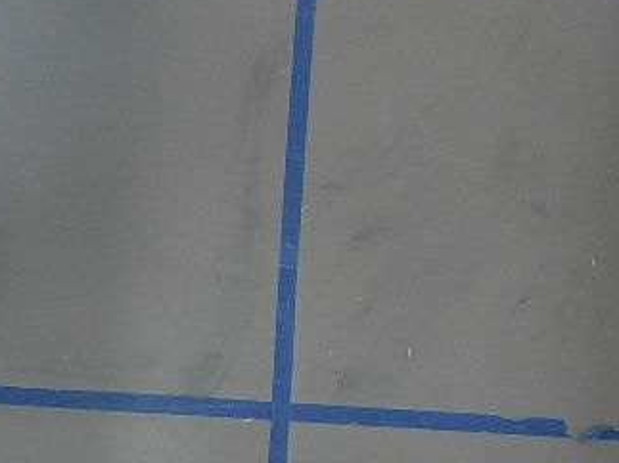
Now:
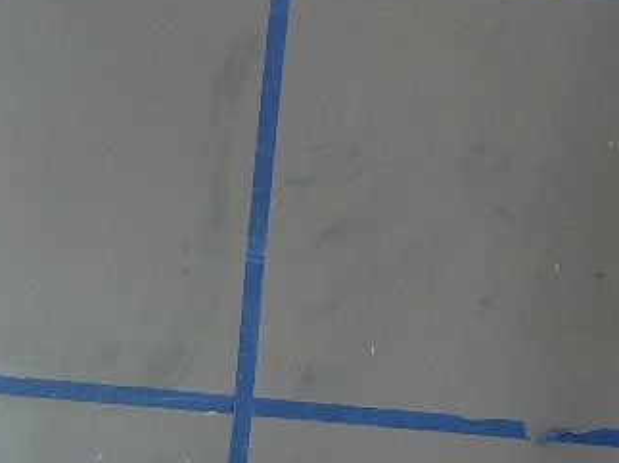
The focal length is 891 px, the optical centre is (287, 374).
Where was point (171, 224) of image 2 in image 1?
[204, 233]
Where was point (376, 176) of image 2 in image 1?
[408, 178]
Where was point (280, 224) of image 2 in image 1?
[313, 229]
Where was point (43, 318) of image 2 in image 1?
[80, 330]
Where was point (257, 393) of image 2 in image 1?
[295, 398]
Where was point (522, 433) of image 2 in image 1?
[563, 431]
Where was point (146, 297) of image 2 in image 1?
[181, 306]
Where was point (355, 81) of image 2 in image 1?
[384, 83]
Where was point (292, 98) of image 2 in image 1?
[321, 103]
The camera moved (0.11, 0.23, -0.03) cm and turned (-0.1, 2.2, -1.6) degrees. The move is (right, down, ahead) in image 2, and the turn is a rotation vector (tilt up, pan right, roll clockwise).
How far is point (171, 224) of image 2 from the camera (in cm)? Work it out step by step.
Same point in image 1: (204, 233)
Lens distortion: small
Corrected for the turn = (204, 233) rotated by (0.1, -2.2, 1.6) degrees = (173, 228)
Disparity in y = 228 − 224 = 4 px, too small to triangulate
Depth ≈ 46.3 cm
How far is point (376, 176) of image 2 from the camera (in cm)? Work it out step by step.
Same point in image 1: (408, 178)
Lens distortion: small
Corrected for the turn = (408, 178) rotated by (0.1, -2.2, 1.6) degrees = (379, 180)
Disparity in y = 180 − 176 = 4 px, too small to triangulate
Depth ≈ 46.6 cm
